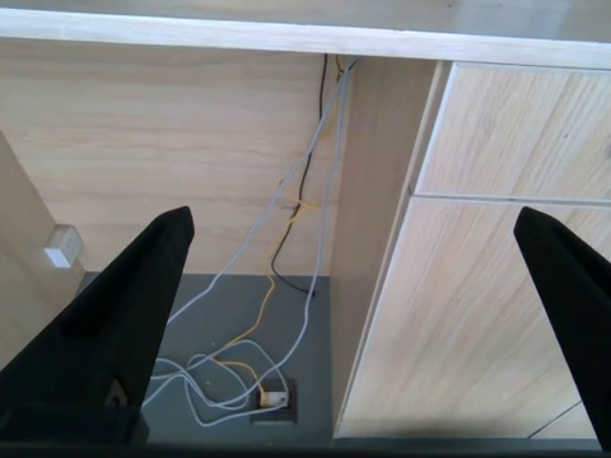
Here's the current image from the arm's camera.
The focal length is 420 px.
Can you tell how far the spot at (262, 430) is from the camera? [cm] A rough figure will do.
101
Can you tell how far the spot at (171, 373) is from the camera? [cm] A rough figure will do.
109
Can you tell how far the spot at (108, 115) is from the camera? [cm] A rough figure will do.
89
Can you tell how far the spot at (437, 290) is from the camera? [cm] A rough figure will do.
53
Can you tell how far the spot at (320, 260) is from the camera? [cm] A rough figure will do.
120
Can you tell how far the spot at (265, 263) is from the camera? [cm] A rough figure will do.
123
